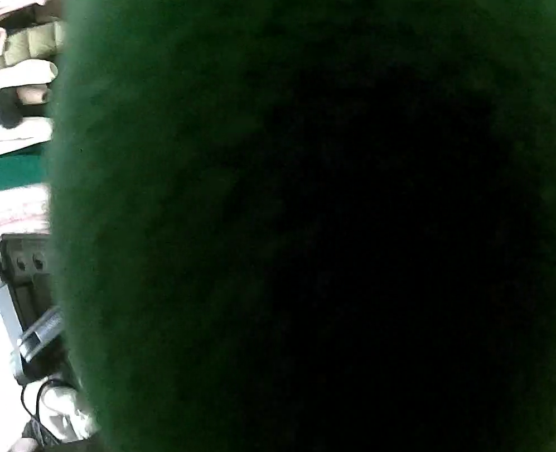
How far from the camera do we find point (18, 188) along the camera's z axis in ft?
4.254

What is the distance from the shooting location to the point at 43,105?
1.292 metres

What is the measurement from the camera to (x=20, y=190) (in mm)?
1310

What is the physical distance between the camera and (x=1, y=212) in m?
1.304

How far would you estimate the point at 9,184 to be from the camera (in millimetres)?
1228

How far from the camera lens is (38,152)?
1.288 meters

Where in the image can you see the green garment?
(338, 227)
